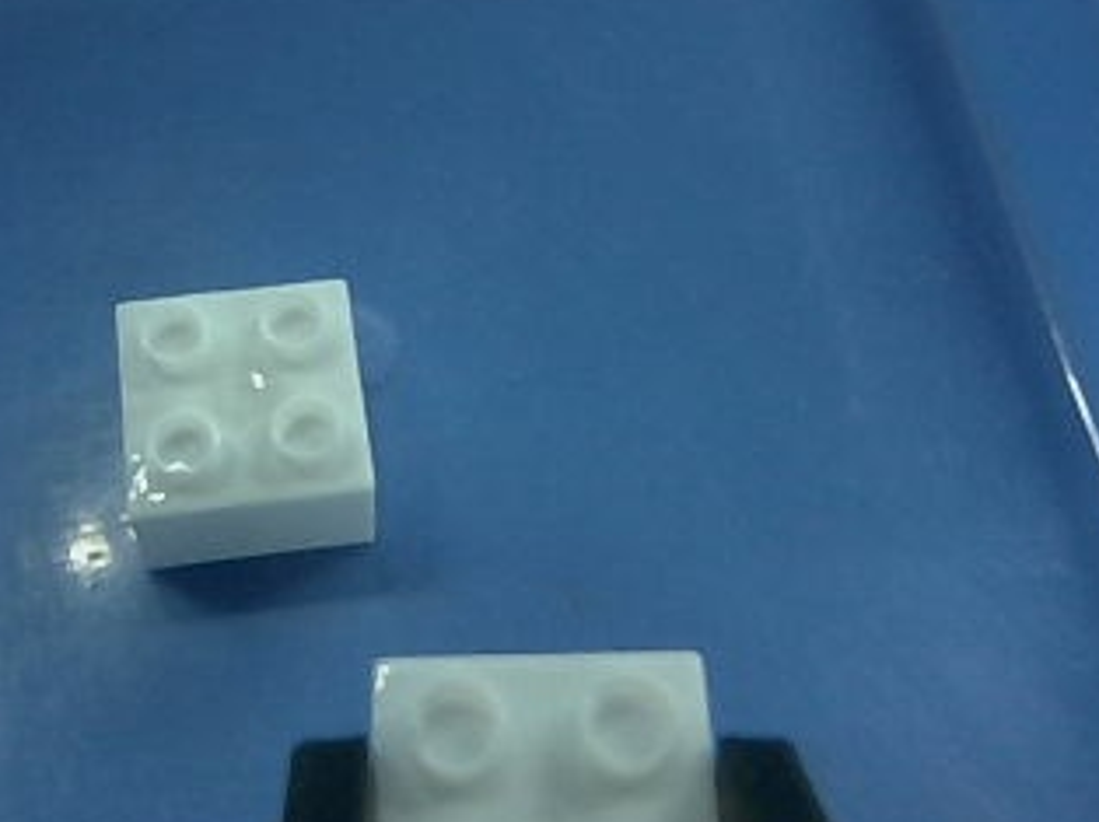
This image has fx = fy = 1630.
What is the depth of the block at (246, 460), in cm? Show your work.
Physical size: about 3.6 cm
Opposite edges: (227, 290), (257, 554)
Apparent size = sqrt((257 - 227)^2 + (554 - 290)^2) = 266 px
Distance from the camera = focal length * physical size / apparent size = 1630 * 3.6 / 266 = 22.1 cm
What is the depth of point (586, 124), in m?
0.266
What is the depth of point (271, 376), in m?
0.218
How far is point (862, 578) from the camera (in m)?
0.226
